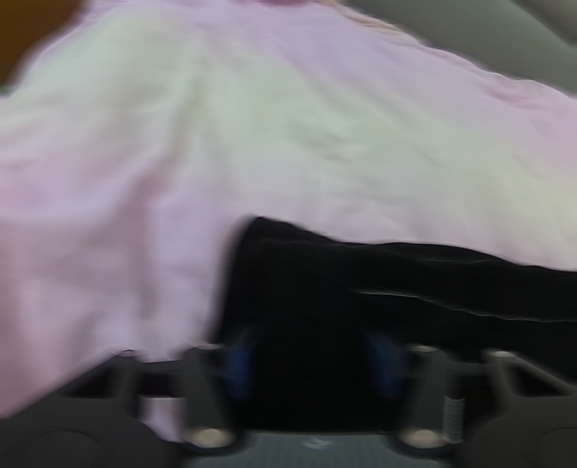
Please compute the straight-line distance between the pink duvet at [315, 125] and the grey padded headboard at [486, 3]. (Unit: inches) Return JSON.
{"value_in": 35.2}
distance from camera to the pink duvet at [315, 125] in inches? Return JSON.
{"value_in": 14.5}
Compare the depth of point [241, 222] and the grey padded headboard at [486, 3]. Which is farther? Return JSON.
{"value": "grey padded headboard at [486, 3]"}
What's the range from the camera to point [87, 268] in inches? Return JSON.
{"value_in": 7.0}
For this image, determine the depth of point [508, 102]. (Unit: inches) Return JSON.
{"value_in": 27.4}
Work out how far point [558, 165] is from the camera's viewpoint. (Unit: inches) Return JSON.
{"value_in": 23.4}
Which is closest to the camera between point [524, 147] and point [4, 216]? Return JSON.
{"value": "point [4, 216]"}
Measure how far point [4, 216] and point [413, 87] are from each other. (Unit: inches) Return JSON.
{"value_in": 21.5}
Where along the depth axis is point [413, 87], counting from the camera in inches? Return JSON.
{"value_in": 20.4}
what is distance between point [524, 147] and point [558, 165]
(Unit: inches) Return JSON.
{"value_in": 4.9}
